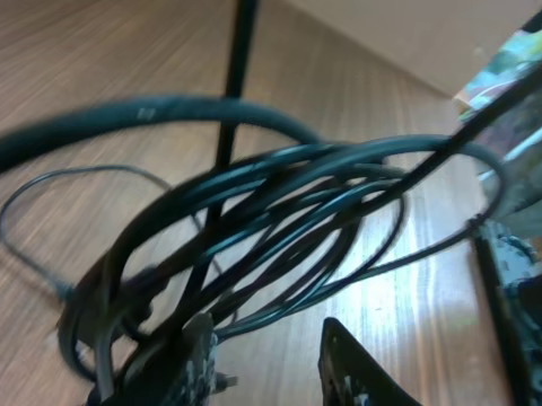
Where along the depth axis is pixel [515, 239], counting from the camera? 51.5 centimeters
Please report the distance between the lens and pixel [448, 364]. 37.3 centimeters
i need the depth for pixel [8, 331] 23.5 centimeters
How far does the camera sit from pixel [453, 217]? 53.8 centimeters
